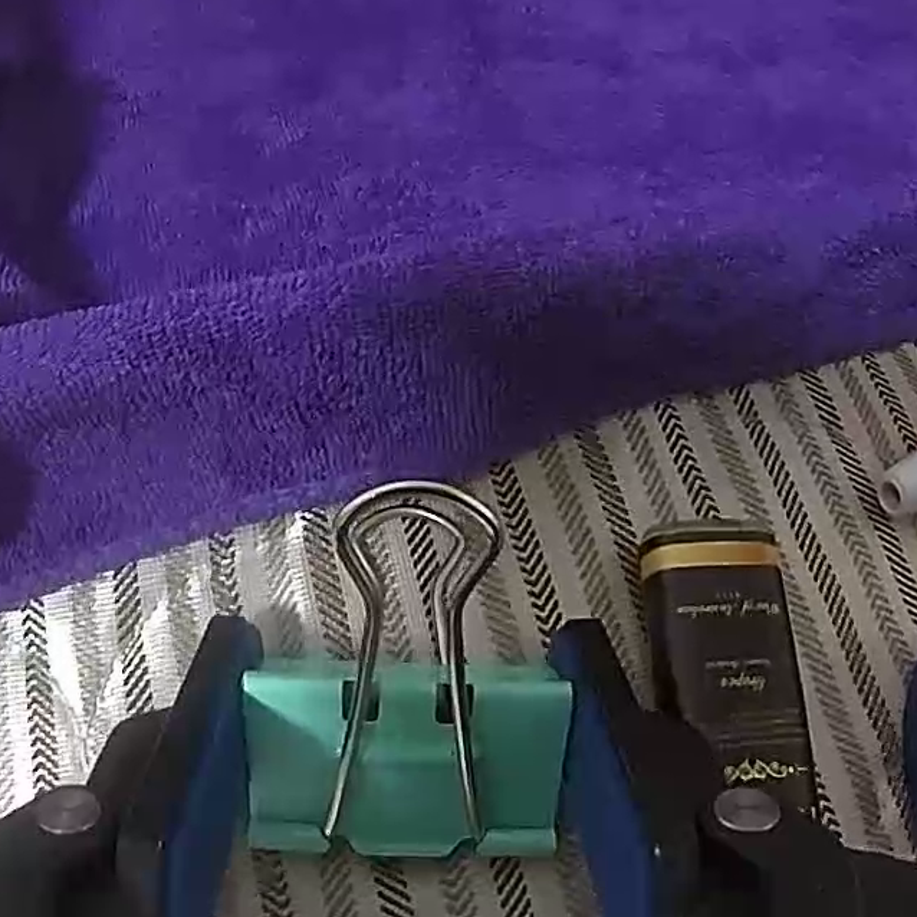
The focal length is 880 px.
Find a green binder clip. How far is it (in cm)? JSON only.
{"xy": [398, 761], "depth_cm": 10.1}
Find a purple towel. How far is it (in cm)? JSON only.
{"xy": [255, 170], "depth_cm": 17.8}
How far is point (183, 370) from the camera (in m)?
0.12
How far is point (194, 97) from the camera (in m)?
0.19
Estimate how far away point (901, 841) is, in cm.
10.9
